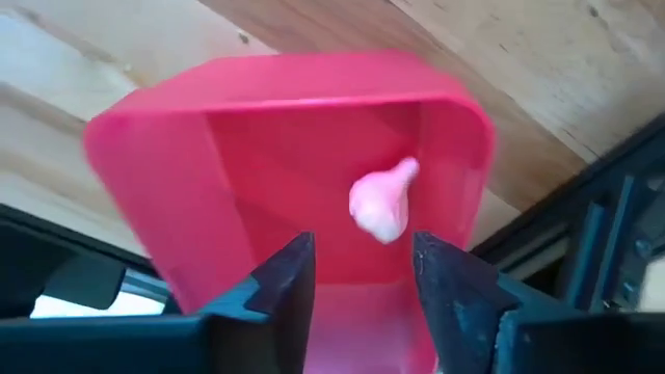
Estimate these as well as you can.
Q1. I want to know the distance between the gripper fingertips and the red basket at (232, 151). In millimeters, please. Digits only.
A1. 106

